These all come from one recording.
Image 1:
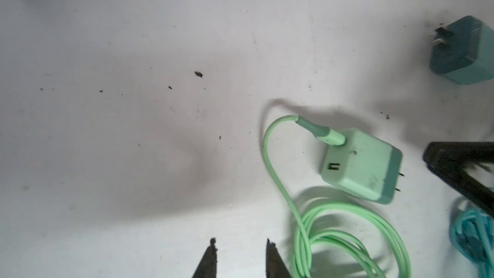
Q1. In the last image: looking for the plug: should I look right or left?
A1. Right

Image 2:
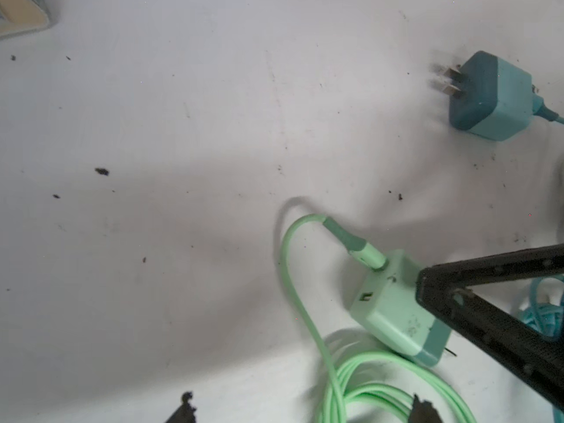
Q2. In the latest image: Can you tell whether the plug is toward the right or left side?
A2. Right

